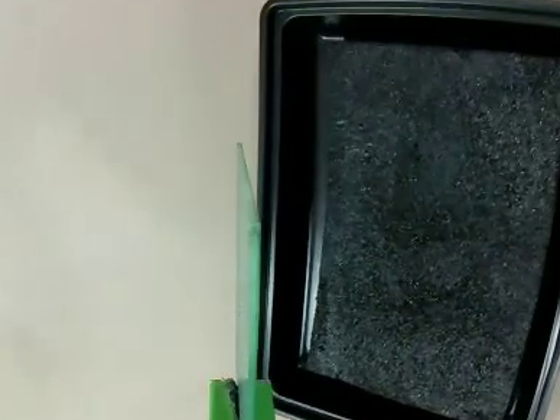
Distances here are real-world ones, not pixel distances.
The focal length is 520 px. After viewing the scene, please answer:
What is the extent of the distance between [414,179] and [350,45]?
0.062 meters

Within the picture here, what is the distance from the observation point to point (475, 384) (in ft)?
0.676

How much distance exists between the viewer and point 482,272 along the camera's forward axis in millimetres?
200

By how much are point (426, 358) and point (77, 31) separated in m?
0.280

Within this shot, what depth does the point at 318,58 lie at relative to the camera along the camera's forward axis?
22.1cm

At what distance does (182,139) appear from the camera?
0.913ft

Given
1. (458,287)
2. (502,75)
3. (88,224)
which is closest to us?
(502,75)

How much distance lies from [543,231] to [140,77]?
0.224 m

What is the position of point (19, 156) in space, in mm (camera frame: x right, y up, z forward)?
(-194, 44, 356)

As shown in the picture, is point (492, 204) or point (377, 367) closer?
point (492, 204)

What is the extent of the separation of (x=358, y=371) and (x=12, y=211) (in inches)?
11.58

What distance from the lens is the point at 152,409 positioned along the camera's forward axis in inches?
12.85

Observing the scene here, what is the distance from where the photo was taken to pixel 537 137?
18.2 cm

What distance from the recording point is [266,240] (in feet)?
0.747

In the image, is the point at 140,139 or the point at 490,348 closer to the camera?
the point at 490,348

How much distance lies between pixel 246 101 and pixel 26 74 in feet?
0.623

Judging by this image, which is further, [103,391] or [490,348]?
[103,391]

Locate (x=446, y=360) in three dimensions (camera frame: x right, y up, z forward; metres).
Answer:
(0.074, -0.063, 0.212)

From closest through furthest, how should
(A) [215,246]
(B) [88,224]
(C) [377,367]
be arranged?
(C) [377,367] → (A) [215,246] → (B) [88,224]

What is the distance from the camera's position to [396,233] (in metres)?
0.217

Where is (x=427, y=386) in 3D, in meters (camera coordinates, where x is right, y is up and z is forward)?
(0.068, -0.077, 0.217)

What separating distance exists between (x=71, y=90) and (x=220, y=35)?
122 millimetres

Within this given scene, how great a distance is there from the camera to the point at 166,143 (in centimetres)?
28.5
